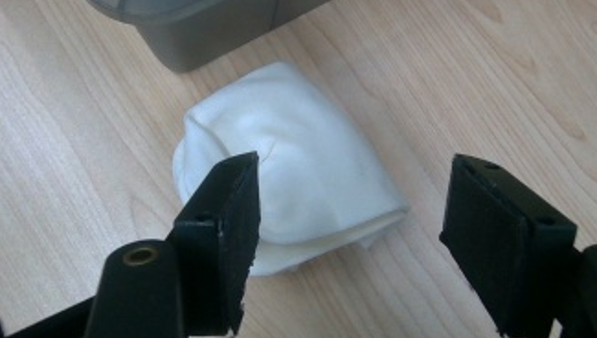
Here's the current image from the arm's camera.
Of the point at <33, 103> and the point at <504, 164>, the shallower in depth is the point at <33, 103>.
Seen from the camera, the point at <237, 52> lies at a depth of 0.20 m.
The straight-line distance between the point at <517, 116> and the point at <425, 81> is 0.06 m.
